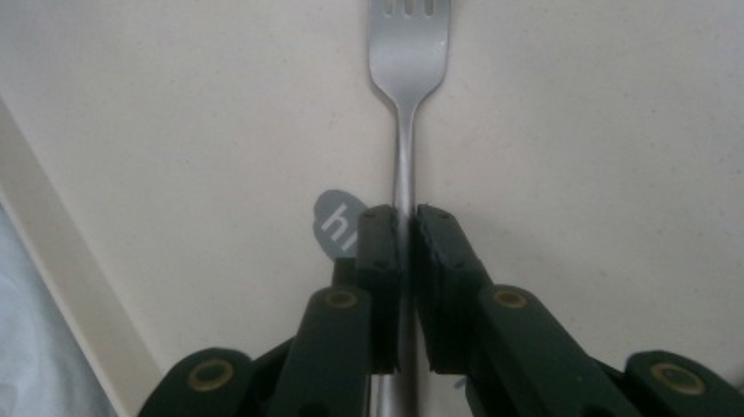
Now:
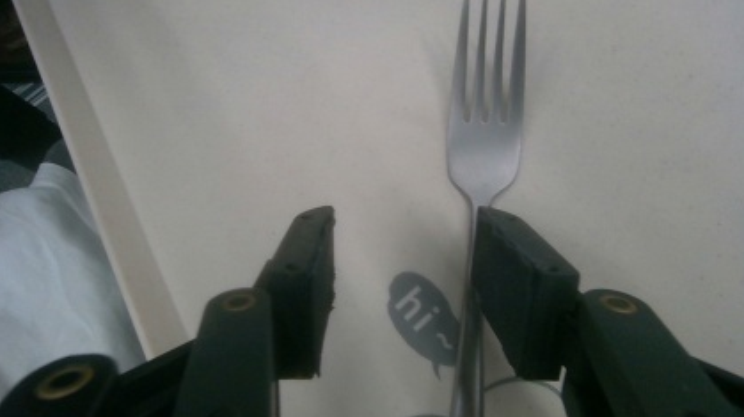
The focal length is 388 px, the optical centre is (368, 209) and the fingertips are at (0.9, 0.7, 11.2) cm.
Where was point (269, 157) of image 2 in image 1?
[176, 77]
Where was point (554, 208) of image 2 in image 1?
[485, 107]
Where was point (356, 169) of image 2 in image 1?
[272, 82]
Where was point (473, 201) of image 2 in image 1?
[398, 108]
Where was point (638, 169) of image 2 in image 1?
[572, 57]
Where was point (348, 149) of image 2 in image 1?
[263, 61]
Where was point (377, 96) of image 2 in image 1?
out of view
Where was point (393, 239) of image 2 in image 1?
[315, 156]
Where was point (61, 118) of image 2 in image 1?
out of view
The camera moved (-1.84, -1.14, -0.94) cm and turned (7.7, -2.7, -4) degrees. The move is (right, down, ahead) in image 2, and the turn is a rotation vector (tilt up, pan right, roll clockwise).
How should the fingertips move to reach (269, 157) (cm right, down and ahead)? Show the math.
Match in image 1: (176, 77)
Lens distortion: small
With the camera's turn undone = (176, 77) rotated by (-7.7, 2.7, 4) degrees = (212, 123)
Parallax in x = 212 - 269 = -57 px
Pixels from centre = 212 - 368 = -156 px
Depth = (focal length * move right - pixels from centre * move ahead) / parallax = (388 * (-1.84) - (-156) * (-0.94)) / (-57) = (-713.92 - 146.64) / (-57) = -860.56 / (-57) = 15.1 cm
Right of the camera = (x - centre x) * depth / focal length = (269 - 368) * 15.1 / 388 = -3.9 cm
Down from the camera = (y - centre y) * depth / focal length = (157 - 209) * 15.1 / 388 = -2.0 cm
From the fingertips = (right, down, depth) - fingertips = (-3.9, -2.0, 15.1) - (0.9, 0.7, 11.2) = (-4.8, -2.7, 3.9) cm
Between the fingers? no
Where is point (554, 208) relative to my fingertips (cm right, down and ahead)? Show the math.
Match in image 1: (485, 107)
Lens distortion: small
With the camera's turn undone = (485, 107) rotated by (-7.7, 2.7, 4) degrees = (507, 169)
Parallax in x = 507 - 554 = -47 px
Pixels from centre = 507 - 368 = 139 px
Depth = (focal length * move right - pixels from centre * move ahead) / parallax = (388 * (-1.84) - 139 * (-0.94)) / (-47) = (-713.92 - (-130.66)) / (-47) = -583.26 / (-47) = 12.4 cm
Right of the camera = (x - centre x) * depth / focal length = (554 - 368) * 12.4 / 388 = 5.9 cm
Down from the camera = (y - centre y) * depth / focal length = (208 - 209) * 12.4 / 388 = 0.0 cm
From the fingertips = (right, down, depth) - fingertips = (5.9, 0.0, 12.4) - (0.9, 0.7, 11.2) = (5.0, -0.7, 1.2) cm
Between the fingers? no
